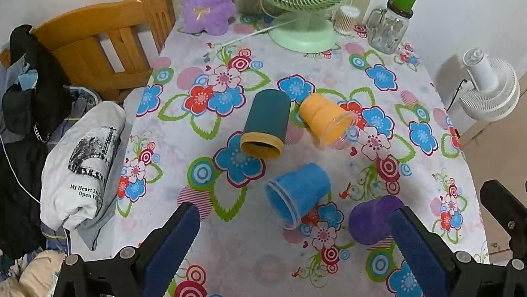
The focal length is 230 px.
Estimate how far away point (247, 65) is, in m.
0.47
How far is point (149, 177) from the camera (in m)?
0.32
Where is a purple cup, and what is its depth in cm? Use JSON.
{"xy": [370, 222], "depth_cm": 27.1}
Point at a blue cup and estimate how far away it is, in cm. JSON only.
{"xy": [297, 197], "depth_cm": 27.9}
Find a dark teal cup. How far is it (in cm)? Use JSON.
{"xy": [266, 120], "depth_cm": 34.3}
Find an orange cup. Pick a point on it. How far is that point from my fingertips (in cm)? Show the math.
Where the fingertips would meet: pixel (293, 197), depth ≈ 13.1 cm
Orange cup: pixel (323, 119), depth ≈ 35.4 cm
Forward = object depth - fingertip depth = 35.4 - 13.1 = 22.3 cm
Right of the fingertips ≈ 4.7 cm
Down from the fingertips ≈ -6.4 cm
Distance = √(forward² + right² + down²) = √(22.3² + 4.7² + (-6.4)²) = 23.7 cm
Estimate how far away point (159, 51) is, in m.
0.58
